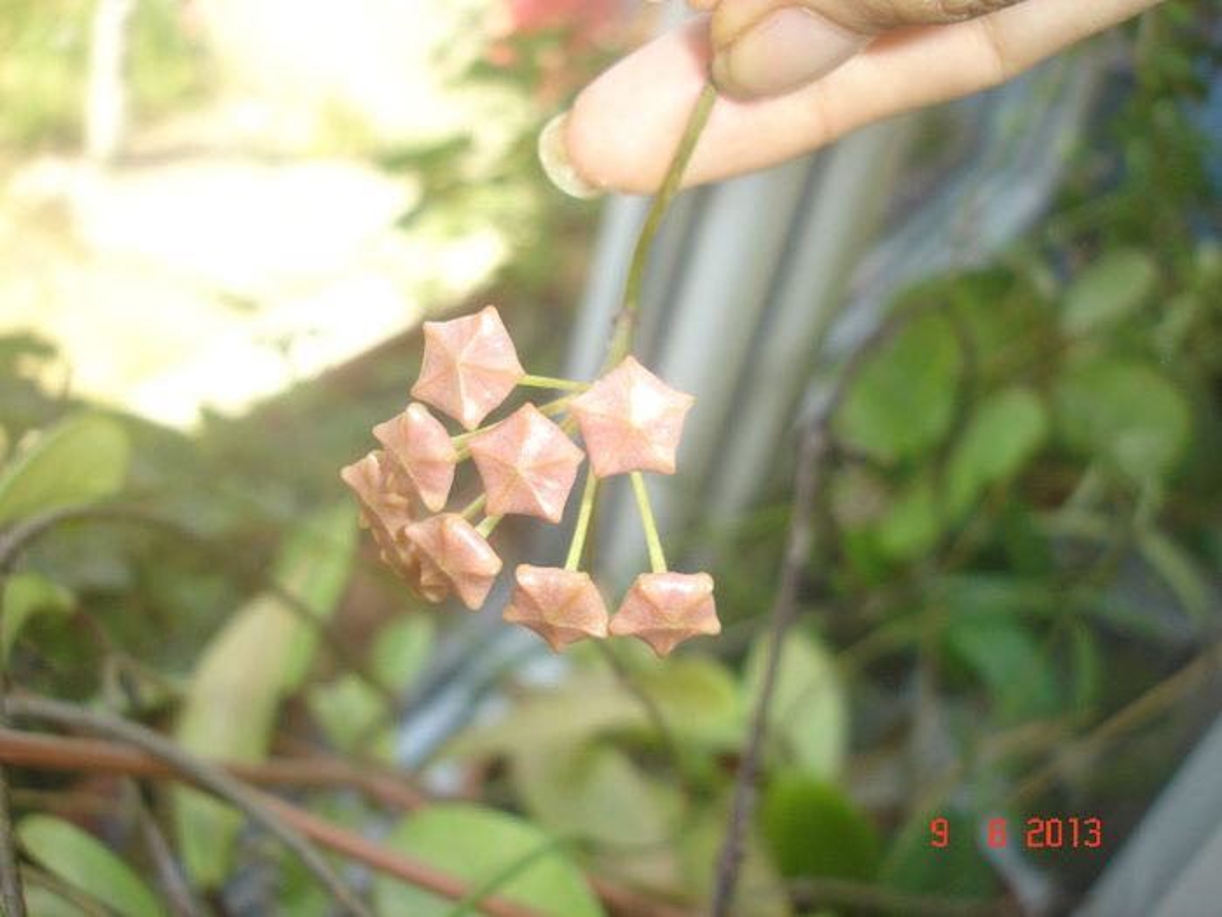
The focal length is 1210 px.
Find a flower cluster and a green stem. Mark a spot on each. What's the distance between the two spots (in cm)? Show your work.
Flower cluster: at (526, 484), depth ≈ 12.8 cm
Green stem: at (652, 227), depth ≈ 14.1 cm
Offset in the image plane ≈ 3.3 cm
Depth offset = 14.1 − 12.8 = 1.3 cm
Straight-line distance = √(offset in the image plane² + depth offset²) = √(3.3² + 1.3²) = 3.5 cm
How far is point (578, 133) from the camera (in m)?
0.144
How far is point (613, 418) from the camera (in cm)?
12.6
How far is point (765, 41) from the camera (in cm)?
13.2
